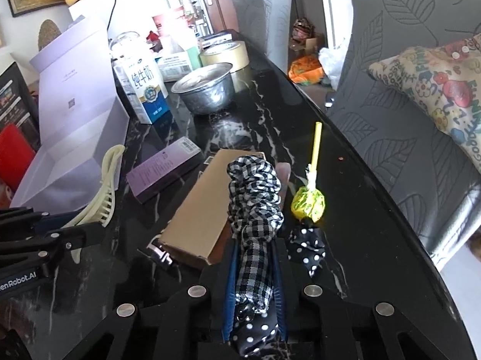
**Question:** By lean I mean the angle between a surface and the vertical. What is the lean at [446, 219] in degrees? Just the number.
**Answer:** 25

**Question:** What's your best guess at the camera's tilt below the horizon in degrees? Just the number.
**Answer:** 44

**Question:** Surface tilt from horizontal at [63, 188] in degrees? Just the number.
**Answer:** 89

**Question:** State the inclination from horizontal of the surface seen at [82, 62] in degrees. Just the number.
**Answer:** 40

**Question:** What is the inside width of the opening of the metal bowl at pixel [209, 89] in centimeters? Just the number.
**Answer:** 9

